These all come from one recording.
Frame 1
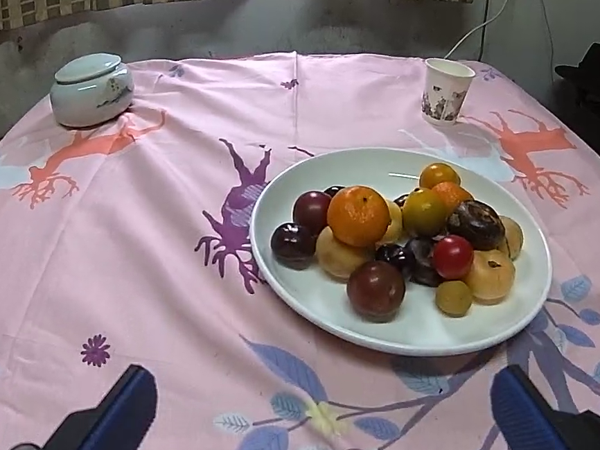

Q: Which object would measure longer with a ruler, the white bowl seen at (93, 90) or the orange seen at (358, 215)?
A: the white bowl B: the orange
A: A
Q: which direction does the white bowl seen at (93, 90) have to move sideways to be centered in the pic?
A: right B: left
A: A
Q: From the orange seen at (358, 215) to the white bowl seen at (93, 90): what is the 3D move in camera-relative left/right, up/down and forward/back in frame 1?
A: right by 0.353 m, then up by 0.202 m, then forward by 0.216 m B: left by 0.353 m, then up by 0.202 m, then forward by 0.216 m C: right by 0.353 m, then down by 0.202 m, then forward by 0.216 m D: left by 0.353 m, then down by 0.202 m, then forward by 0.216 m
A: B
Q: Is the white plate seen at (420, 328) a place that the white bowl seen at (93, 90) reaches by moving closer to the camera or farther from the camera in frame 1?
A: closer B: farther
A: A
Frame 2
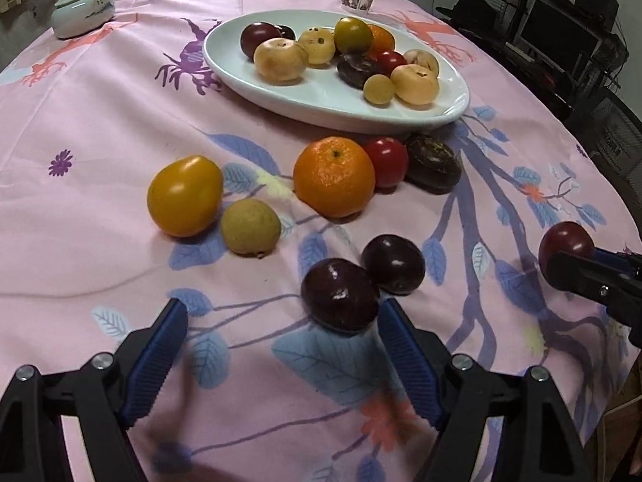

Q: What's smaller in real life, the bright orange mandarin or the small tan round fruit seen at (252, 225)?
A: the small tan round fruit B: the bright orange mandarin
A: A
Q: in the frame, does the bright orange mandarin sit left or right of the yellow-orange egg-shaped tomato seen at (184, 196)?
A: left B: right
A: B
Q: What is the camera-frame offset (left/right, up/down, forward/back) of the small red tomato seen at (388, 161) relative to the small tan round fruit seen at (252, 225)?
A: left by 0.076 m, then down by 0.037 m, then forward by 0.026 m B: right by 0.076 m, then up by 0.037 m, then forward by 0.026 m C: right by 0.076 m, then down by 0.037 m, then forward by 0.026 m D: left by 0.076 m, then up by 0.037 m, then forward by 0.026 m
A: B
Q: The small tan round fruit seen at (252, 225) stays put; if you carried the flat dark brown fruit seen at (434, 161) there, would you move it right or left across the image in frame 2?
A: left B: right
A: A
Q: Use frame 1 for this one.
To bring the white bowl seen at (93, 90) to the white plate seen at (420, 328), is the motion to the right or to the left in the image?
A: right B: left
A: A
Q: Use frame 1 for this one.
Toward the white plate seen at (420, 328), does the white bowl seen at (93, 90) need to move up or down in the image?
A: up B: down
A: B
